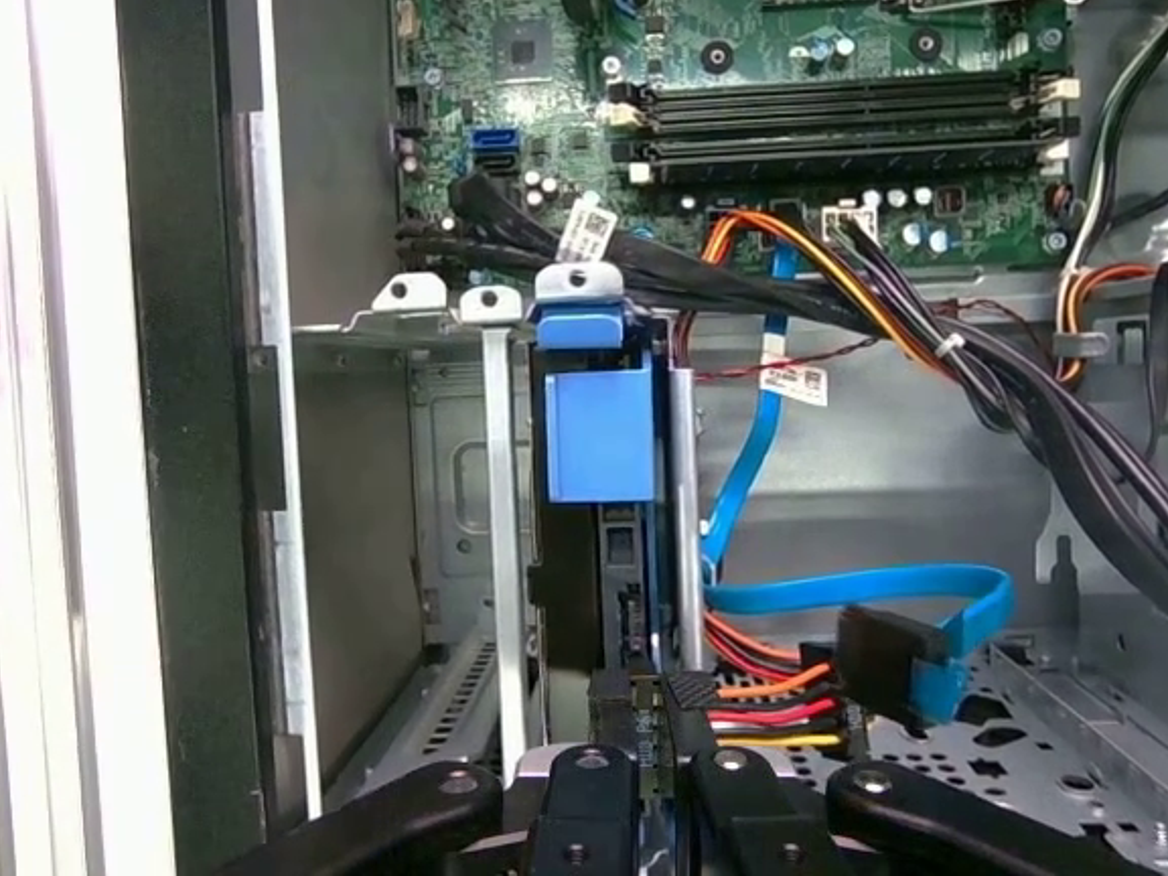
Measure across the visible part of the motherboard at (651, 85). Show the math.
True span ≈ 23.9 cm
Opposite edges: (398, 85), (1075, 85)
Apparent span = 1075 − 398 = 677 px
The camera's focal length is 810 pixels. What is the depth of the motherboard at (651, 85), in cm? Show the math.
Depth = focal length × true span ÷ apparent span = 810 × 23.9 ÷ 677 = 28.6 cm
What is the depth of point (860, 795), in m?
0.105
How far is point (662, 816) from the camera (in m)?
0.130
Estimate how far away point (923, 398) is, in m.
0.314
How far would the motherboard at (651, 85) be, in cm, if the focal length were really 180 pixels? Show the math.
Depth = focal length × true span ÷ apparent span = 180 × 23.9 ÷ 677 = 6.4 cm
